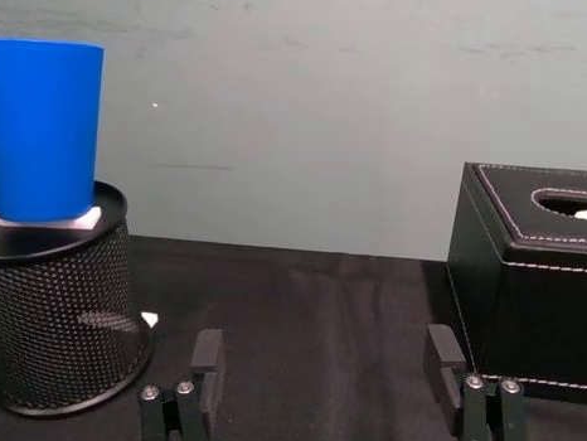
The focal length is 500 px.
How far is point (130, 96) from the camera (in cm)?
69.8
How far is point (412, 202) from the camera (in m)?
0.72
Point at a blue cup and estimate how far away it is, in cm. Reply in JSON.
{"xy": [32, 90], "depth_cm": 20.9}
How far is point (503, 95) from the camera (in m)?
0.65
